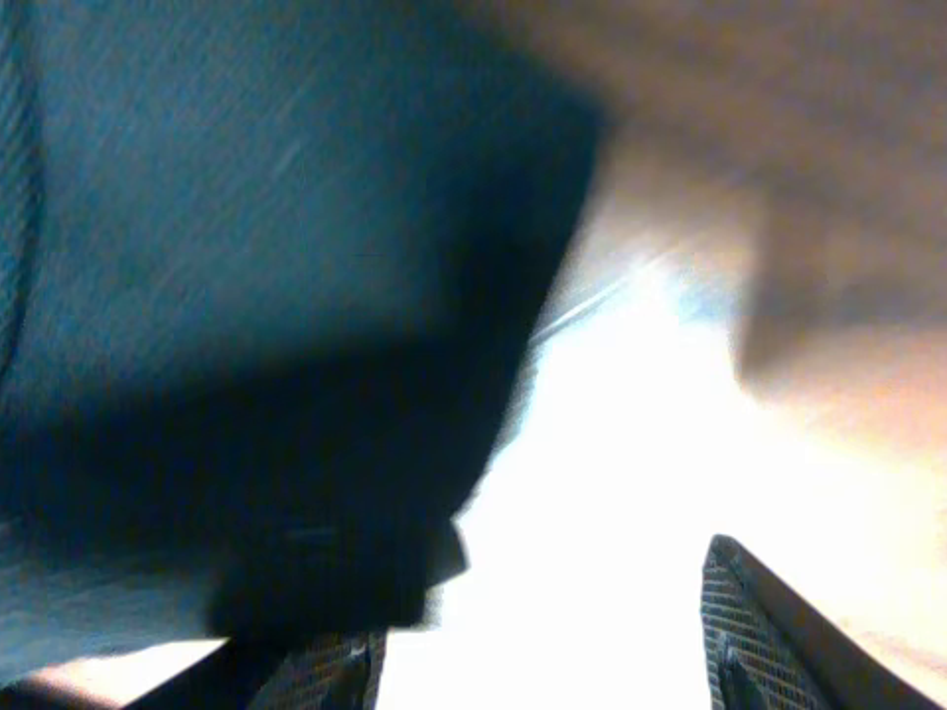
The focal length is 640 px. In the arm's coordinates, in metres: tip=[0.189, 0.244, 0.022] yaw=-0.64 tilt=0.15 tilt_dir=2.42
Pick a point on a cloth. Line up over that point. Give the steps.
Cloth: at (218, 296)
Going straight down, the gripper lands at: (574, 454)
Gap right in the picture ≈ -0.068 m
Gap up in the picture ≈ 0.031 m
Picture right, in the arm's axes = (cos(yaw), sin(yaw)) = (cos(-0.64), sin(-0.64)) = (0.802, -0.597)
Picture up, in the arm's axes = (-sin(yaw), cos(yaw)) = (0.597, 0.802)
Move = gap right * picture right + gap up * picture up = -0.068 * (0.802, -0.597) + 0.031 * (0.597, 0.802) = (-0.036, 0.065) m
Goal = tip + move = (0.189, 0.244) + (-0.036, 0.065) = (0.153, 0.309) m
Distance to move = sqrt((-0.036)^2 + 0.065^2) = 0.074 m
Lined up to begin with (within 0.02 m)? 0.074 >= 0.02, so no
